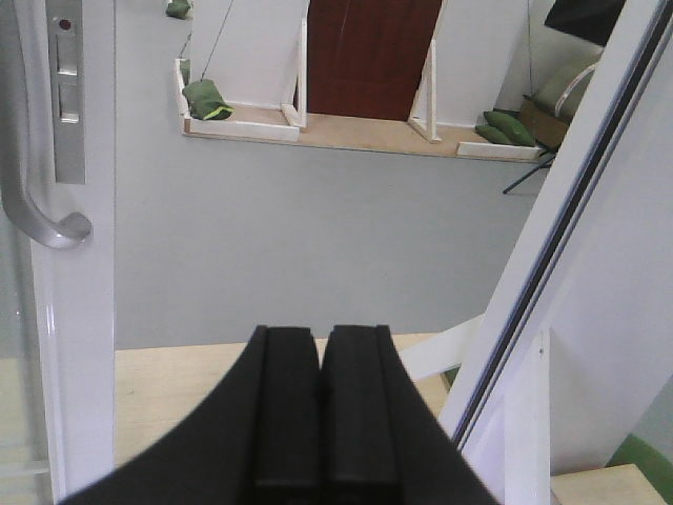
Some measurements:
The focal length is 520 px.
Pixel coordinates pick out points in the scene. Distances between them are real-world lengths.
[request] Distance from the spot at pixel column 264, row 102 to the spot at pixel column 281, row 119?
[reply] 18.3cm
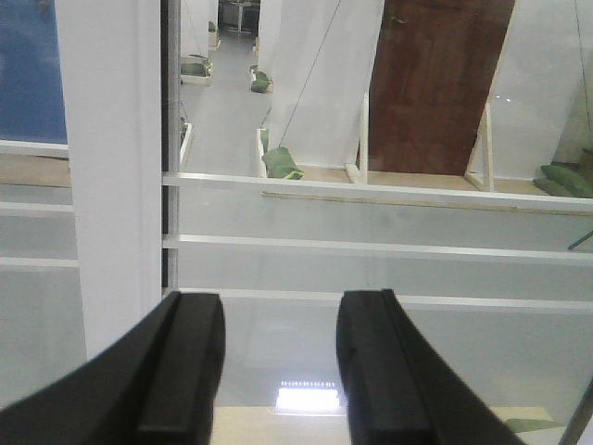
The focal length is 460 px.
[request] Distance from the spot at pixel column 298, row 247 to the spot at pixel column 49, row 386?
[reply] 39.5cm
